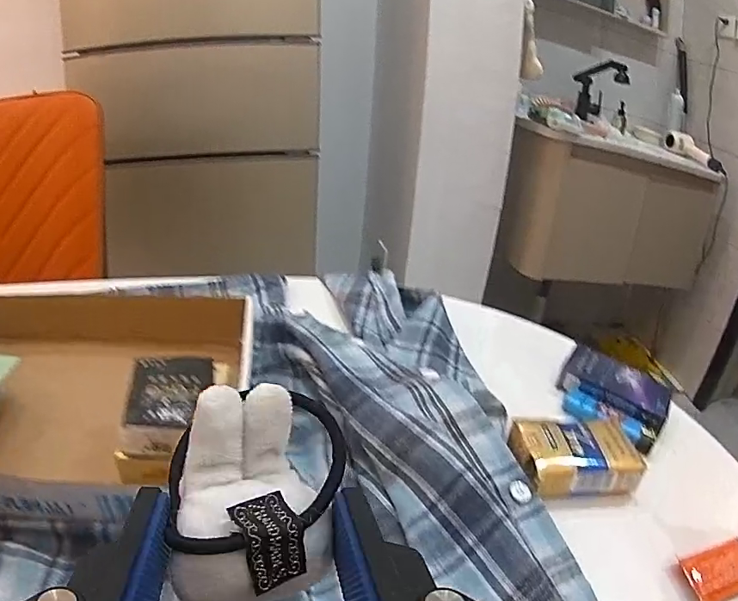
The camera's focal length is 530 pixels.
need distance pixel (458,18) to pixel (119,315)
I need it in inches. About 41.7 in.
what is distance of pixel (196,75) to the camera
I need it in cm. About 95.2 cm from the camera.
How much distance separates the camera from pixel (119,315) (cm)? I'd say 36.4 cm.
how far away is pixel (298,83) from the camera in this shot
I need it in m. Somewhere near 1.014 m.
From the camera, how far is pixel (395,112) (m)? 1.371 m or so.
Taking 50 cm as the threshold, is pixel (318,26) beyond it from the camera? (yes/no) yes
